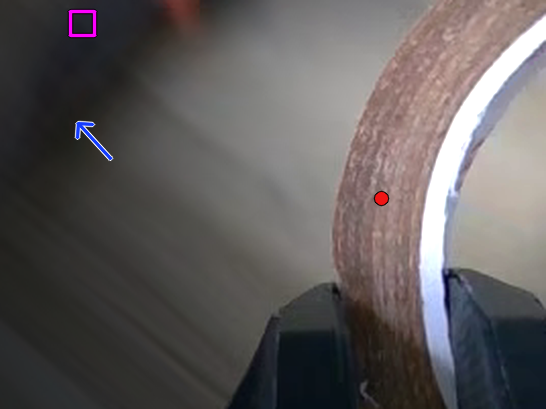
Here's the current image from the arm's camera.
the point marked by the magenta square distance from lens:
174 millimetres
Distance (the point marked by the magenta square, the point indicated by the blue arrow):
21 millimetres
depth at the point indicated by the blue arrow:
173 millimetres
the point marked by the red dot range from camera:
102 millimetres
